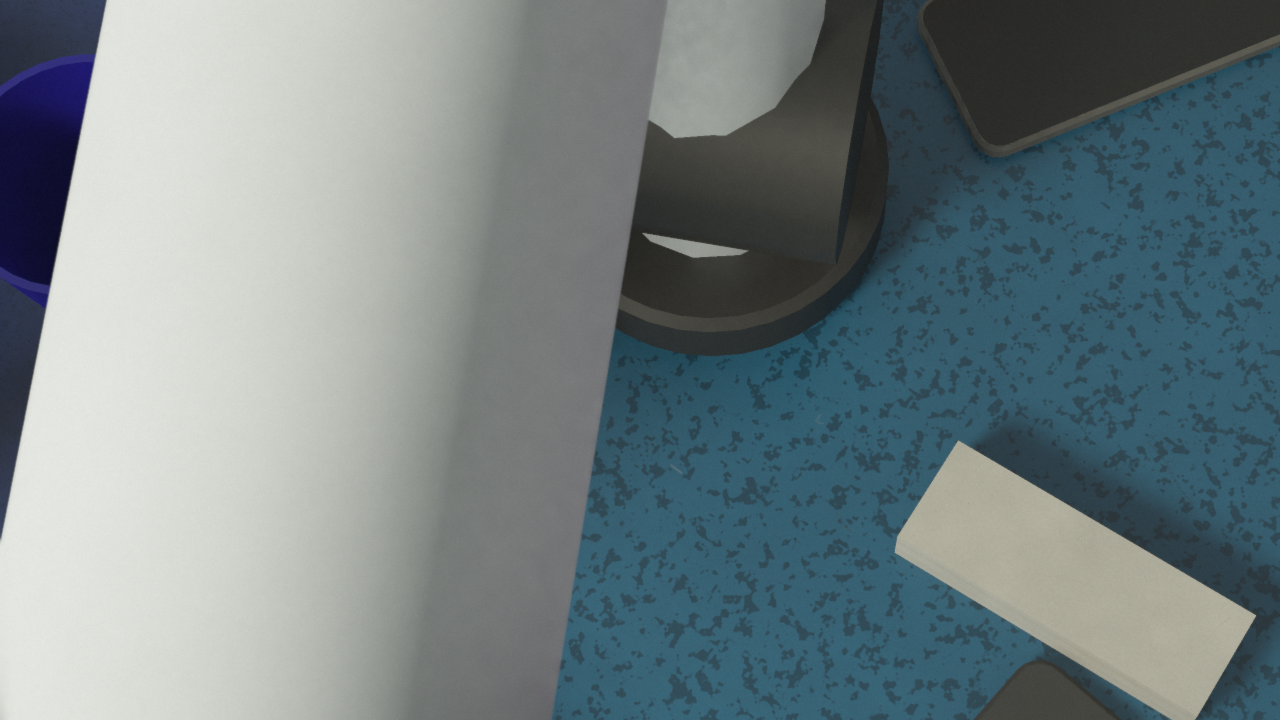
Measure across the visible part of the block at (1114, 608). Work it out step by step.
Actual span ≈ 12.0 cm
Endpoints: (923, 496), (1222, 672)
Span in pixels = √((1222 - 923)² + (672 - 496)²) = 347 px
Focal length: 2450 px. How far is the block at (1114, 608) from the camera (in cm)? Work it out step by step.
Depth = focal length × actual span / span in pixels = 2450 × 12.0 / 347 = 84.7 cm
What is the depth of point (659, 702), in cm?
88.4
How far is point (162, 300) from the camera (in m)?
0.307
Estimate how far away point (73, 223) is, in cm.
32.5
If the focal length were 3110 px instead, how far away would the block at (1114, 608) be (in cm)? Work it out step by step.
Depth = focal length × actual span / span in pixels = 3110 × 12.0 / 347 = 107.6 cm
